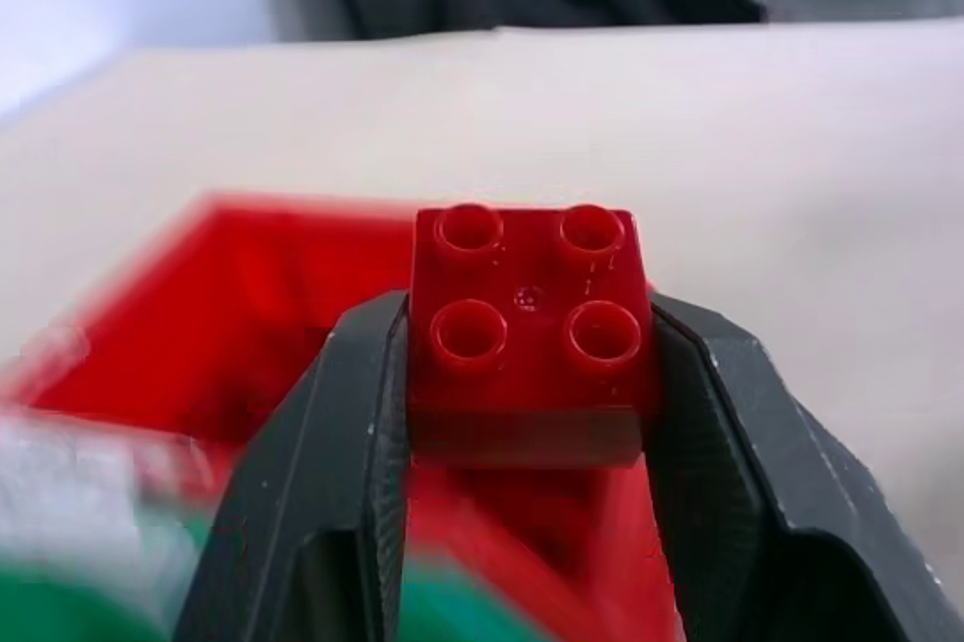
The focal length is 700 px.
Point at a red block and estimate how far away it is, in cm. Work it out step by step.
Position in the image: (532, 363)
Edges: (412, 334), (652, 338)
Apparent span = √((652 - 412)² + (338 - 334)²) = 240 px
Actual span ≈ 3.1 cm
Depth = focal length × actual span / apparent span = 700 × 3.1 / 240 = 9.0 cm
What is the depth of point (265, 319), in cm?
28.4
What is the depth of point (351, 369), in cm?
7.5
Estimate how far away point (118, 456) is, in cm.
16.6
